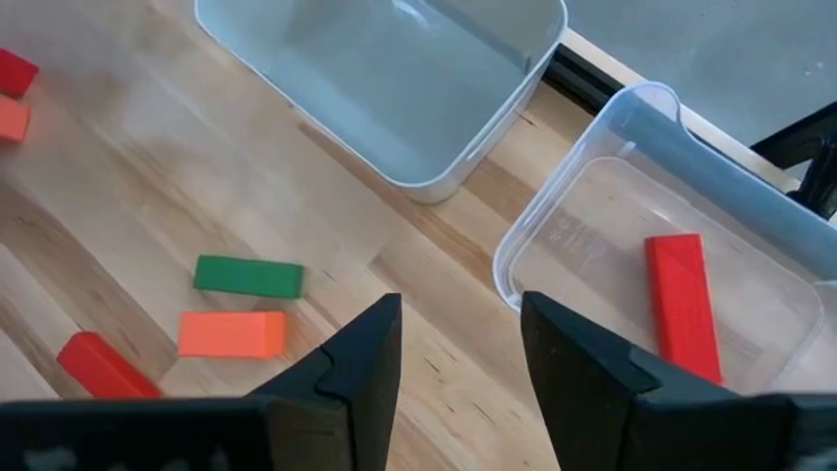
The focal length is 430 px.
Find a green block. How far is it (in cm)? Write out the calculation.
Position in the image: (266, 279)
Edges: (195, 271), (301, 282)
Size in pixels = √((301 − 195)² + (282 − 271)²) = 107 px
True size ≈ 7.9 cm
Depth = focal length × true size / size in pixels = 430 × 7.9 / 107 = 31.7 cm
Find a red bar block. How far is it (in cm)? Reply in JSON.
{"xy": [18, 71], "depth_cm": 34.8}
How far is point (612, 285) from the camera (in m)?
0.285
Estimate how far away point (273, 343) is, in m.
0.285
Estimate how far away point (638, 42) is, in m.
1.154
